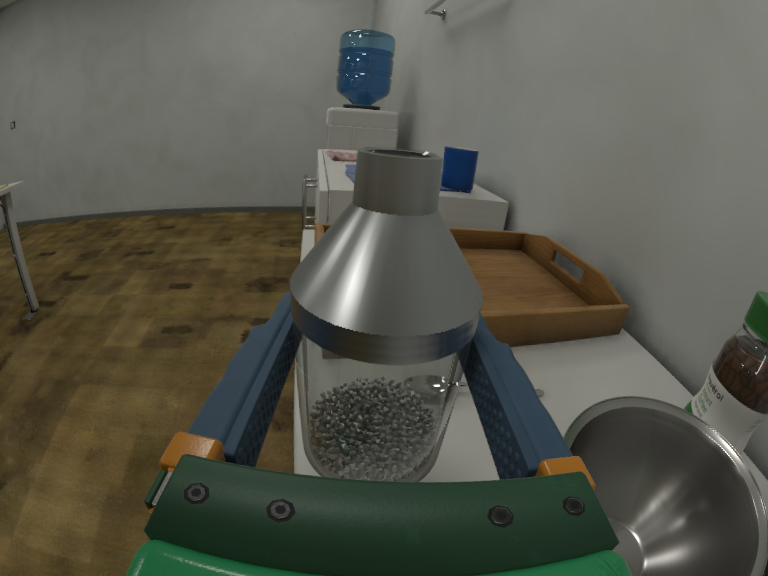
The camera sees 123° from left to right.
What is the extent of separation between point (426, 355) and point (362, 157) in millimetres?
61

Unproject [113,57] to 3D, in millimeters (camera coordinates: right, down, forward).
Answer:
(-2549, -2172, 2180)

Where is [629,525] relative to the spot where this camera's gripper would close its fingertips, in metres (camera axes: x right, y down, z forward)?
(0.181, 0.162, 0.009)

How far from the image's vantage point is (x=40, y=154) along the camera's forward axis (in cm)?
235.6

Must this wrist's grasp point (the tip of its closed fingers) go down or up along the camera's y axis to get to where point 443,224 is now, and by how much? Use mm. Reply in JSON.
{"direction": "up", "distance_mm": 32}

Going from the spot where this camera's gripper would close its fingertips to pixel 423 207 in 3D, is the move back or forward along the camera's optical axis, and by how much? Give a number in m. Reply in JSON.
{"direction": "back", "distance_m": 0.064}

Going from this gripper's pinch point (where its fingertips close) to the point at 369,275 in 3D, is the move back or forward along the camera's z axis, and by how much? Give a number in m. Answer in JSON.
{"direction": "back", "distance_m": 0.068}

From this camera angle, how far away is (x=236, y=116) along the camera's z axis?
109.24 inches

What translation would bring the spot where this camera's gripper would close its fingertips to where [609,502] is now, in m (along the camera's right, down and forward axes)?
(0.166, 0.145, 0.024)

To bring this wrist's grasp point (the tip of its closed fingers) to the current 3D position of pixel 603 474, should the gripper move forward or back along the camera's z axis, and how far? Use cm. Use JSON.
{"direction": "forward", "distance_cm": 3.1}

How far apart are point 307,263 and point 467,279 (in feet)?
0.17

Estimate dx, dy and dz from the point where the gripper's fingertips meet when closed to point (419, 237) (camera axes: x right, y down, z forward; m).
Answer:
(0.012, -0.027, -0.065)

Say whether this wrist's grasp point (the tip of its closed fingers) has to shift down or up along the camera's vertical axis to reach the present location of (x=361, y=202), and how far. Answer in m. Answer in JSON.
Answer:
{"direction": "up", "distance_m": 0.038}

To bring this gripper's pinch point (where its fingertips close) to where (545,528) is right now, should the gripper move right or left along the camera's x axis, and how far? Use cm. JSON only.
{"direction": "right", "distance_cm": 2.9}

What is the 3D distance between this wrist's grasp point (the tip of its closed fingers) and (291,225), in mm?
2927

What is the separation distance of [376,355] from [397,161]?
0.06 m

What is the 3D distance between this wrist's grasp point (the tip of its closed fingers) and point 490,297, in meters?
0.33

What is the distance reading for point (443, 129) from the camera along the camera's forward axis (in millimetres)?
1180

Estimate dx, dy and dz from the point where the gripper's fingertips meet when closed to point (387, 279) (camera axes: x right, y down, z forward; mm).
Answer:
(2, -14, -68)

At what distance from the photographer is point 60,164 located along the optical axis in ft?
8.16
